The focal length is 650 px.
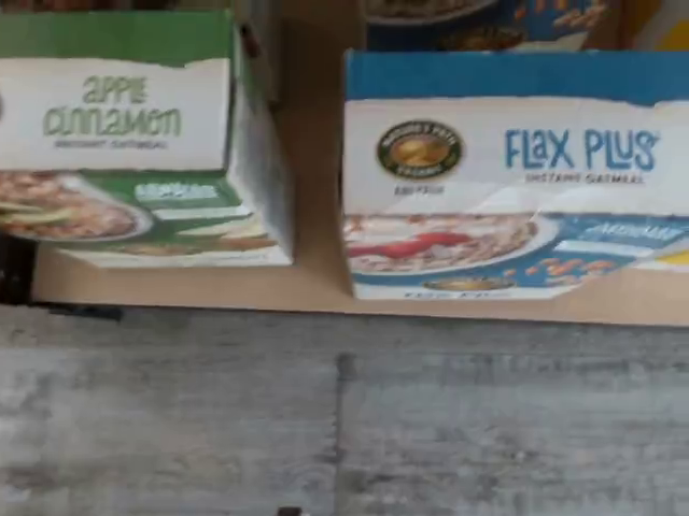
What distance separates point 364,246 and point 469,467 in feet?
0.951

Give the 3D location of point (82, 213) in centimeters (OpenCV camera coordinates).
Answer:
(-11.1, -2.3, 26.6)

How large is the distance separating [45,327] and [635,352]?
454mm

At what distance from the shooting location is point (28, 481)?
500 mm

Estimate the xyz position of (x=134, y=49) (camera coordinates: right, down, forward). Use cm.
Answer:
(-7.9, -7.9, 23.6)

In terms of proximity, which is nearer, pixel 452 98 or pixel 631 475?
pixel 452 98

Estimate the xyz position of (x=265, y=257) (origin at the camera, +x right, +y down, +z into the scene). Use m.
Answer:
(-0.053, -0.007, 0.386)

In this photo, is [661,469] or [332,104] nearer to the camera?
[332,104]

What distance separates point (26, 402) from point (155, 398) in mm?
101

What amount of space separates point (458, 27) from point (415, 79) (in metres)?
0.130

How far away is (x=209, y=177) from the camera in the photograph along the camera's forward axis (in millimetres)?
228

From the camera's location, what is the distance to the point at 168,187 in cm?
23.3

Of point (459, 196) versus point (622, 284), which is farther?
point (622, 284)

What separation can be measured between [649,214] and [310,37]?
0.959ft

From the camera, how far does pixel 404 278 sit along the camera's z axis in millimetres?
326

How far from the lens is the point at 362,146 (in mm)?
227

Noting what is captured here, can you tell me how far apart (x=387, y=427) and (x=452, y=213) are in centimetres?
30.4

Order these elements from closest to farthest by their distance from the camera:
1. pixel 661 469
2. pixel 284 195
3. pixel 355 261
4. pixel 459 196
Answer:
pixel 459 196 → pixel 355 261 → pixel 284 195 → pixel 661 469

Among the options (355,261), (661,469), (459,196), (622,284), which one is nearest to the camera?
(459,196)

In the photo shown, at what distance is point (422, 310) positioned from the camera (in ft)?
1.392

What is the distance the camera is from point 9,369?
51.0 cm

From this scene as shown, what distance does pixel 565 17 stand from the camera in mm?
344

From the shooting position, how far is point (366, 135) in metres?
0.227
